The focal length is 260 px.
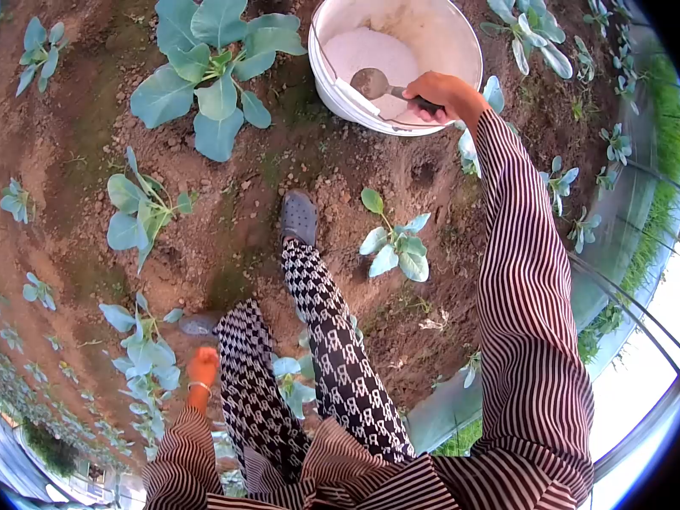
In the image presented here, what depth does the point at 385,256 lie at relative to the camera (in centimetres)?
73.7

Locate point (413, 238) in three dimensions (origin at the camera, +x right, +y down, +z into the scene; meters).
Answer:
(0.214, -0.047, 0.742)

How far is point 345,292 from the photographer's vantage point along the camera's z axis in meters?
0.973

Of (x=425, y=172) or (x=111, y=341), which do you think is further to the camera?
(x=111, y=341)

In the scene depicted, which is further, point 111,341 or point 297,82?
point 111,341

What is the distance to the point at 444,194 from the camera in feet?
2.863

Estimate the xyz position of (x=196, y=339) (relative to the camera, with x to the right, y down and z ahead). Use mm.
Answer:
(-616, 378, 971)

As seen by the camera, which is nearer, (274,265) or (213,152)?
(213,152)

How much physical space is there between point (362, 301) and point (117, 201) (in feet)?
2.889

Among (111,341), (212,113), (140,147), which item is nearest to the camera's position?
(212,113)

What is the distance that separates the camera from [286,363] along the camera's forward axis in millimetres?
973

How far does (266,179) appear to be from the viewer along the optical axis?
0.727 m

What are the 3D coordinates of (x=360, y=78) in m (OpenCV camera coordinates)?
(0.051, -0.363, 0.448)

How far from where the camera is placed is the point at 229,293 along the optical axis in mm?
932

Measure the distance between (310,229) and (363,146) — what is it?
29.7 cm

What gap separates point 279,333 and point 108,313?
25.92 inches

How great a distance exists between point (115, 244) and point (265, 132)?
0.531 metres

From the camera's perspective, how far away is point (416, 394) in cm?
167.6

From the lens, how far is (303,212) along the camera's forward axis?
2.500 ft

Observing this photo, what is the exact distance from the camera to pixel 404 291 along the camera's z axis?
114.0cm

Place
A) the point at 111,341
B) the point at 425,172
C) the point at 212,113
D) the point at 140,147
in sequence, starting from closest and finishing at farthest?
1. the point at 212,113
2. the point at 140,147
3. the point at 425,172
4. the point at 111,341

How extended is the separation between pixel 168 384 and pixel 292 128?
114.6 centimetres

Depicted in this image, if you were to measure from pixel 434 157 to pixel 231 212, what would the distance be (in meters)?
0.661
